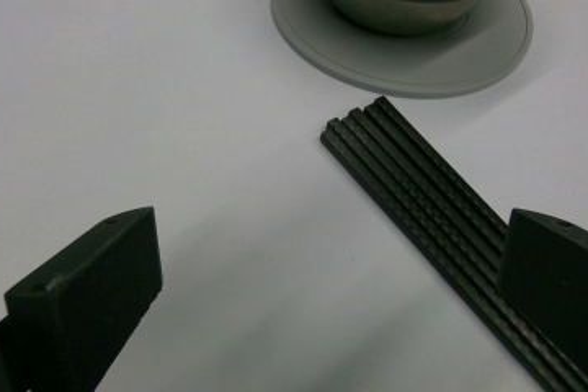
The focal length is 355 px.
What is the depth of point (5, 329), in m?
0.054
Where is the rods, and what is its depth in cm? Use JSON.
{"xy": [415, 203], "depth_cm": 14.9}
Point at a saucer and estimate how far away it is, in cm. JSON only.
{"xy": [409, 67], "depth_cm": 18.7}
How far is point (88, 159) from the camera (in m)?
0.159
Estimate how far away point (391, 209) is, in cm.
14.8
